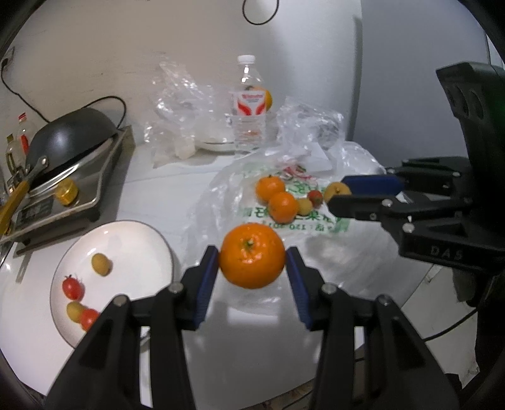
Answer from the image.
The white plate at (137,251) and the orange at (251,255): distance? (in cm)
17.3
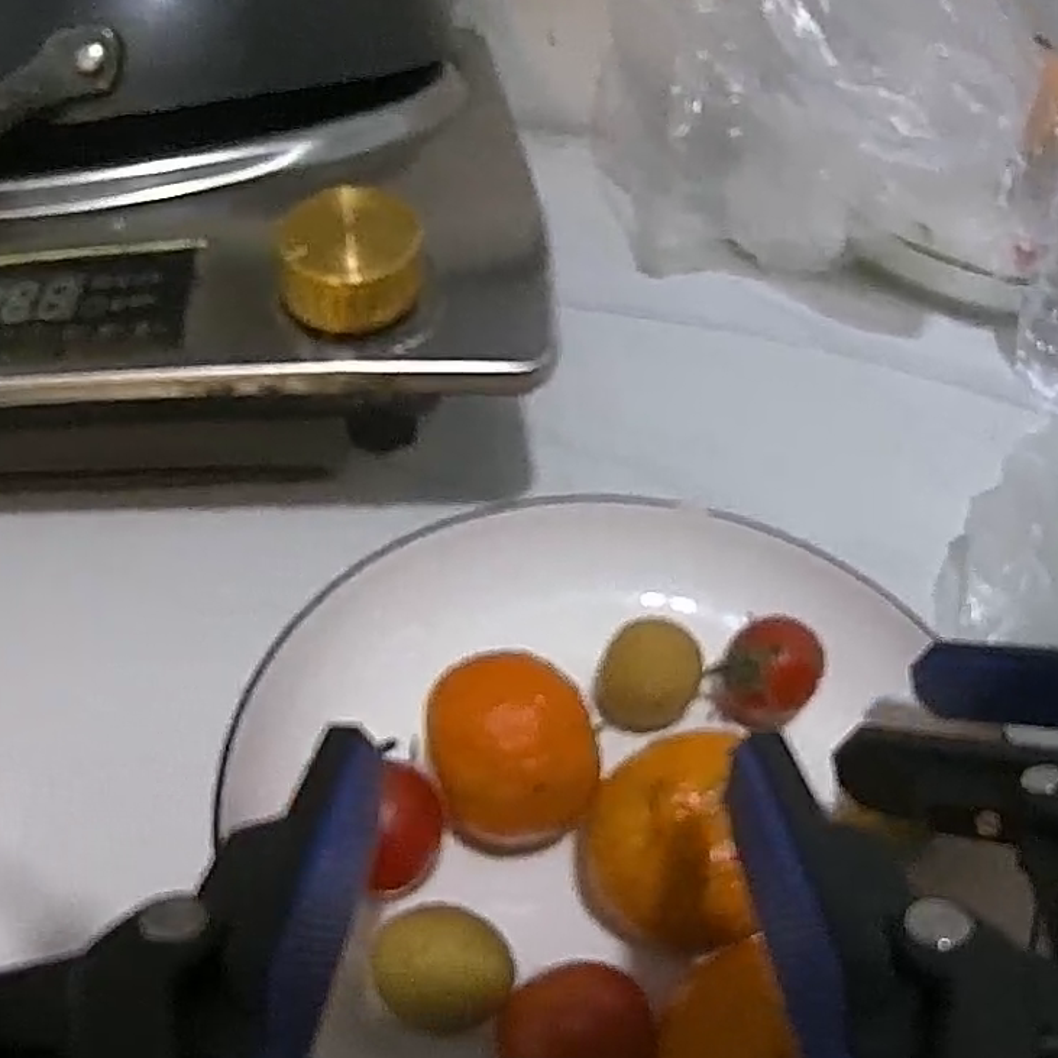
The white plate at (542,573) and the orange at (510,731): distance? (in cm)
7.1
